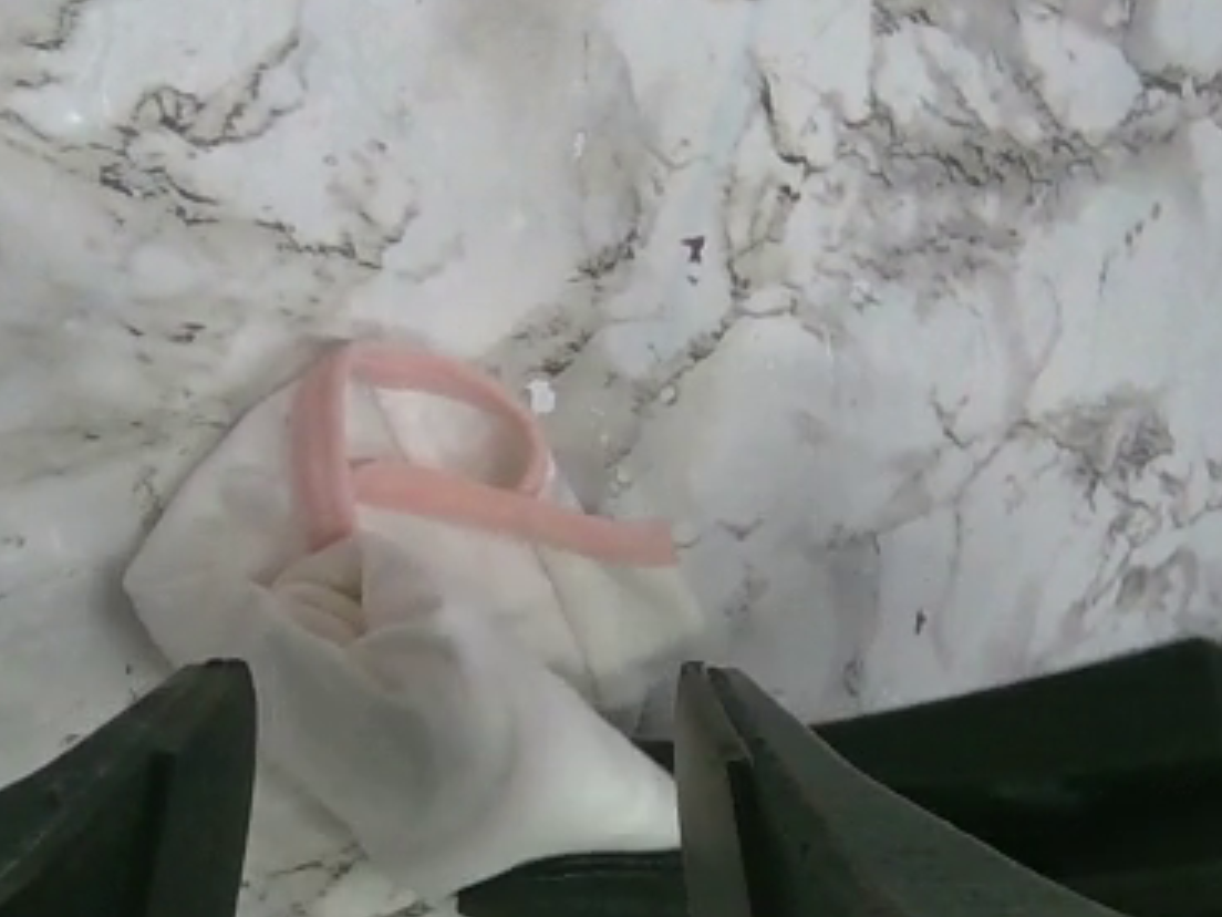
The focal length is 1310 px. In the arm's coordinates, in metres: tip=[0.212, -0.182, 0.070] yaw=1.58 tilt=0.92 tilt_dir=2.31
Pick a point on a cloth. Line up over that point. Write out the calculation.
Cloth: pixel (383, 546)
Spot straight below the gripper: (216, 580)
Gap right in the image ≈ 0.024 m
Gap up in the image ≈ 0.002 m
Image right, in the arm's axes = (cos(yaw), sin(yaw)) = (cos(1.58), sin(1.58)) = (-0.009, 1.000)
Image up, in the arm's axes = (-sin(yaw), cos(yaw)) = (-1.000, -0.009)
Move = gap right · image right + gap up · image up = 0.024 · (-0.009, 1.000) + 0.002 · (-1.000, -0.009) = (-0.002, 0.024) m
New position = tip + move = (0.212, -0.182) + (-0.002, 0.024) = (0.210, -0.158) m
Distance to move = √((-0.002)² + 0.024²) = 0.024 m
Lined up already (within 0.02 m)? 0.024 ≥ 0.02, so no
